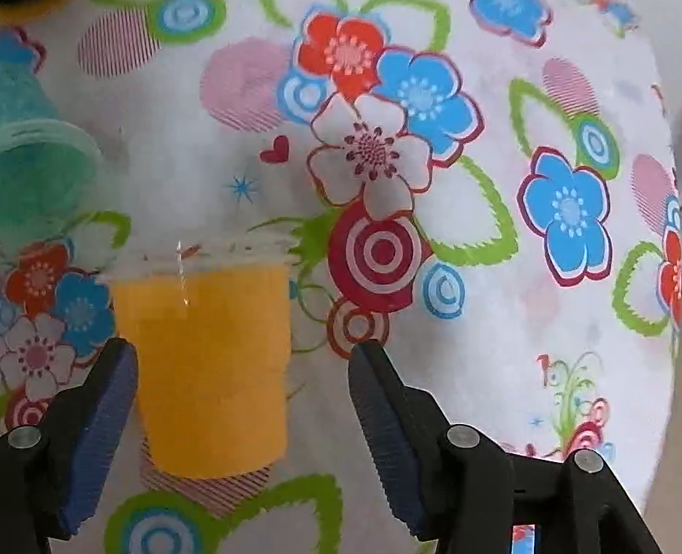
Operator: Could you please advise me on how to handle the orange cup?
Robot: Grip it gently by its sides so that it isn't squashed or tipped over.
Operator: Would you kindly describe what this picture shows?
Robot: A gripper with two dark fingers is positioned around an orange cup on a white tablecloth with a colourful floral pattern, with a translucent teal cup partly visible at the left.
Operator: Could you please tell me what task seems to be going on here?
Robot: Picking up a cup
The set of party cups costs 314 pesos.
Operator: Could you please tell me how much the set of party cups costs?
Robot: The set of party cups costs 314 pesos.
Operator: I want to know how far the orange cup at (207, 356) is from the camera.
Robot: Approximately 133 mm.
